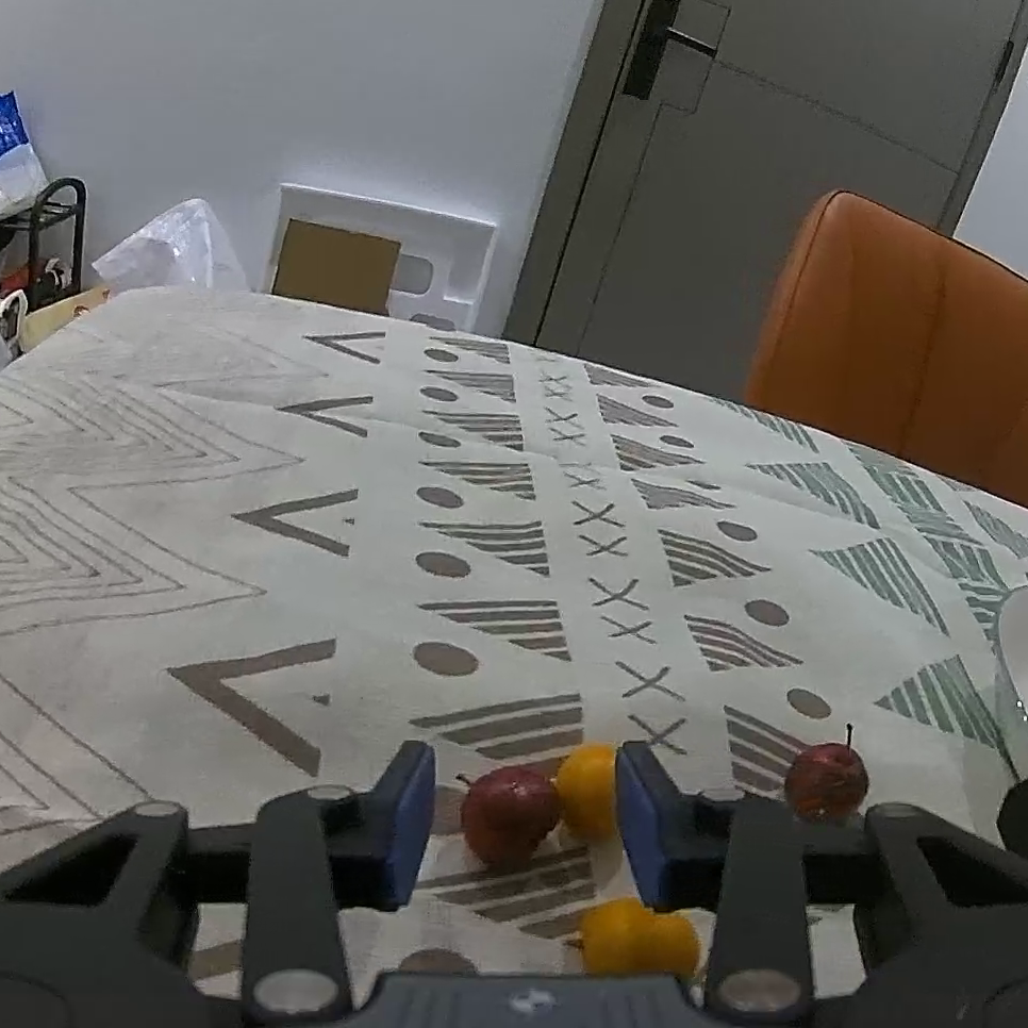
For a two-finger grasp, how wide is the dark red apple at (511, 810) in centimeters? Answer: About 2.1 cm.
The dark red apple at (511, 810) and the small orange fruit at (587, 772): distance in centimeters? Answer: About 2.5 cm.
